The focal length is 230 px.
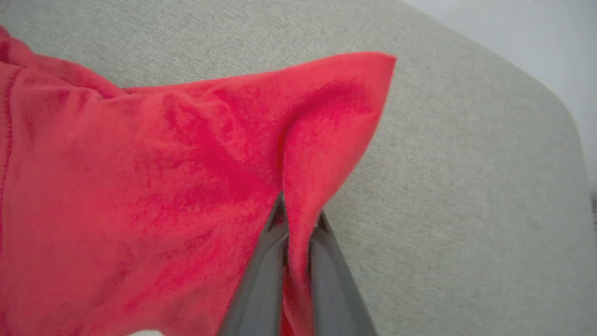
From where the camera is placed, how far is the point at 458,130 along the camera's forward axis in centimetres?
20.8

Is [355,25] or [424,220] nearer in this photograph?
[424,220]

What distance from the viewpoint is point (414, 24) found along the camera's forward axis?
0.256 metres

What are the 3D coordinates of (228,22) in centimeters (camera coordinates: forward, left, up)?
(20.5, 6.3, 14.7)

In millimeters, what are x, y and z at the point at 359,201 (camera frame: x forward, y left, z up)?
(168, -44, -12)

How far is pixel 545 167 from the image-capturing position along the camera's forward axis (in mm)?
220

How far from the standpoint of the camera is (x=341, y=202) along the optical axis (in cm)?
16.6

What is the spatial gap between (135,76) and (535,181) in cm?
36.0

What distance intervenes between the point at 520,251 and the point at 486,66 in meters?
0.203

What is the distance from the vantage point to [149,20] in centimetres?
19.2

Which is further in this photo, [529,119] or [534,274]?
[529,119]

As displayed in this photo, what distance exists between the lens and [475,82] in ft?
0.778

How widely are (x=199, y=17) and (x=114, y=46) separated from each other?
74 mm

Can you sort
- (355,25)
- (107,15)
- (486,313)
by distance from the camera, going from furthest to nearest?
(355,25), (107,15), (486,313)

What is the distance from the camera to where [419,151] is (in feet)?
0.627

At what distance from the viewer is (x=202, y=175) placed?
0.438ft

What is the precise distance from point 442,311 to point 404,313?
0.097ft

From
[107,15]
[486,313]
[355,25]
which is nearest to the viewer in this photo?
[486,313]

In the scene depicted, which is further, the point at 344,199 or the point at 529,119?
the point at 529,119

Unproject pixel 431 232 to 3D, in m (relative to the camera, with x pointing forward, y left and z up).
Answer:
(0.173, -0.100, -0.035)

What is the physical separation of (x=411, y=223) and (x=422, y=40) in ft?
0.680

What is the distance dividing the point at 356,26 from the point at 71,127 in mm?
253

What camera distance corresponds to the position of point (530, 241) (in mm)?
189
